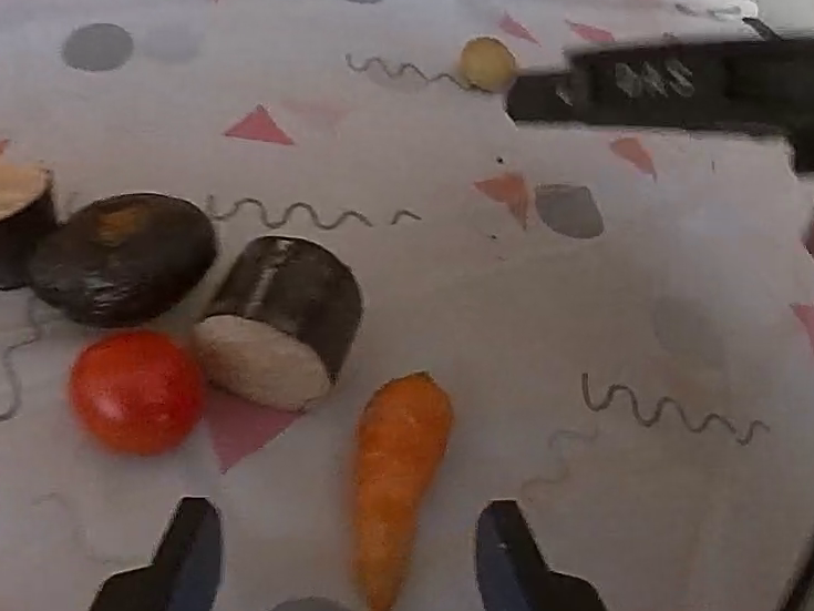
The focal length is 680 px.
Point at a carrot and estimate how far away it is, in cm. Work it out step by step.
Location: (399, 486)
Edges: (347, 481), (422, 504)
Apparent size = √((422 − 347)² + (504 − 481)²) = 78 px
Real size ≈ 1.7 cm
Distance = focal length × real size / apparent size = 680 × 1.7 / 78 = 14.8 cm
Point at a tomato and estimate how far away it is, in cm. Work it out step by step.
Location: (136, 391)
Edges: (136, 329), (136, 456)
Apparent size = 456 − 329 = 127 px
Real size ≈ 2.8 cm
Distance = focal length × real size / apparent size = 680 × 2.8 / 127 = 15.0 cm
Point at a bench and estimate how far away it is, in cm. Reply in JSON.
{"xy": [629, 273], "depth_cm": 22.9}
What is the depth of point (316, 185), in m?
0.228
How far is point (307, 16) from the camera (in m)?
0.302
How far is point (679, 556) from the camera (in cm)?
15.8
